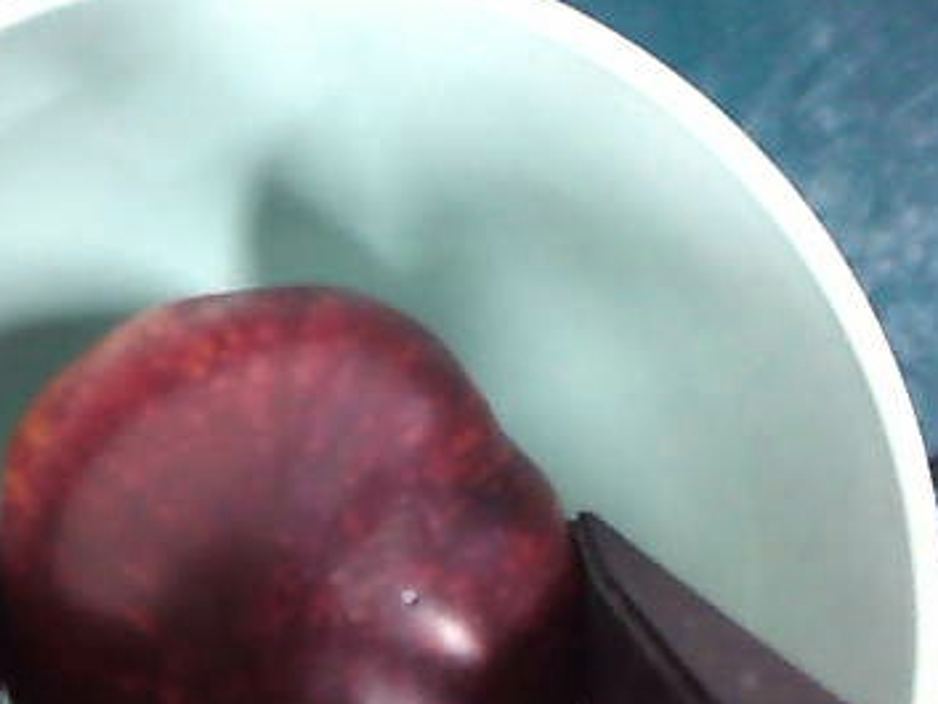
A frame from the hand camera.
Is the plum at pixel x=288, y=585 closer to the image's right edge than to its left edge?
a: no b: yes
a
Which side edge, right or left, would the plum at pixel x=288, y=585 leave the frame through if it took the longest horizontal path out?
a: right b: left
a
